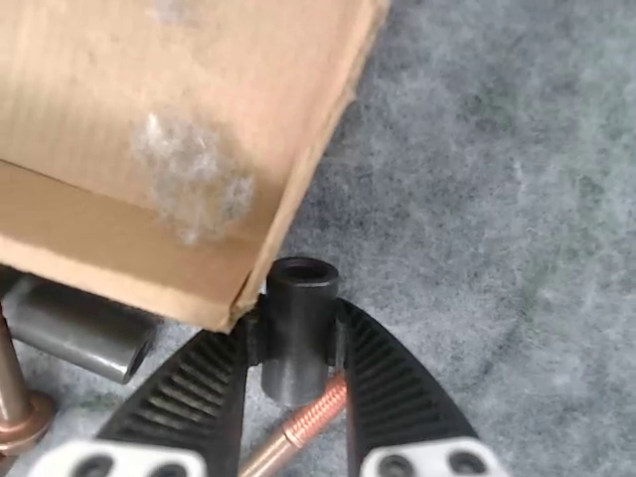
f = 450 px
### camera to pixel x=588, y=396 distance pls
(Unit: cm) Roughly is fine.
14 cm

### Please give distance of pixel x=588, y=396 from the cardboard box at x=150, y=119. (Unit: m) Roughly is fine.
0.15 m

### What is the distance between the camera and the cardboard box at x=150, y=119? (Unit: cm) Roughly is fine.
11 cm

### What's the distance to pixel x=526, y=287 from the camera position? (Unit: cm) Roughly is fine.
13 cm

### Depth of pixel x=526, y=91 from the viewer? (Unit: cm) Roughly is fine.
12 cm

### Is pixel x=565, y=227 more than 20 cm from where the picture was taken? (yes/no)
no

